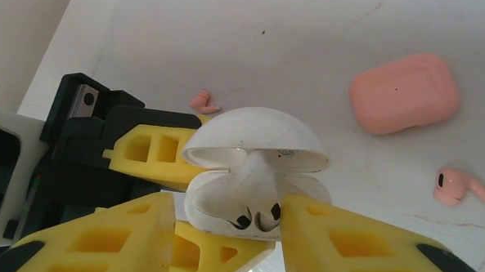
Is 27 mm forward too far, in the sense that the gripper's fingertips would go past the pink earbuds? no
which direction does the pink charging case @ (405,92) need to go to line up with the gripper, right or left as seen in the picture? left
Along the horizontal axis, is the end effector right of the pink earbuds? no
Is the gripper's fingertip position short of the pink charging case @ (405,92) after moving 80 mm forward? yes
